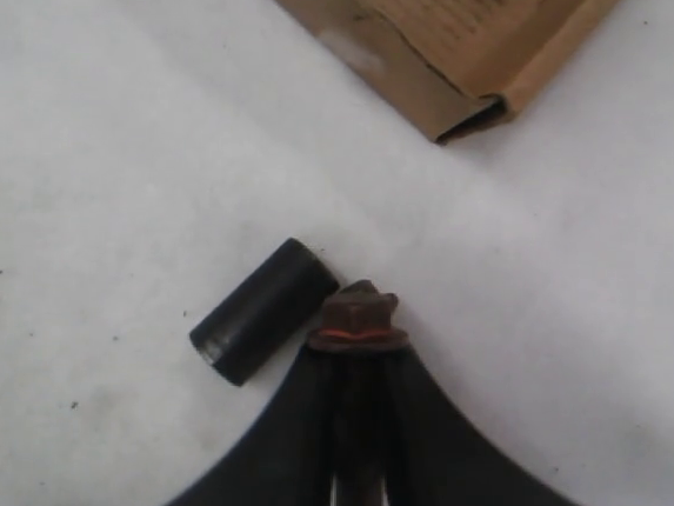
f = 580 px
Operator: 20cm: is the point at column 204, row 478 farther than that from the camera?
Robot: no
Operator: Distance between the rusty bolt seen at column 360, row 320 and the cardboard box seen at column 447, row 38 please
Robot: 9.1cm
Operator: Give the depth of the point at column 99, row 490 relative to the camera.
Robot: 14.1cm
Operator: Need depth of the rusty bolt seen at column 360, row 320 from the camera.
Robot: 11.0cm
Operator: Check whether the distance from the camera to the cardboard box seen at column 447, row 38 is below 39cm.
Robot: yes
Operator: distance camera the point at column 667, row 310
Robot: 16.7cm
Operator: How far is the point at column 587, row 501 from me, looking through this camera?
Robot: 16.0cm
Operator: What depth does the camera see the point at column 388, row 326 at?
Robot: 11.5cm
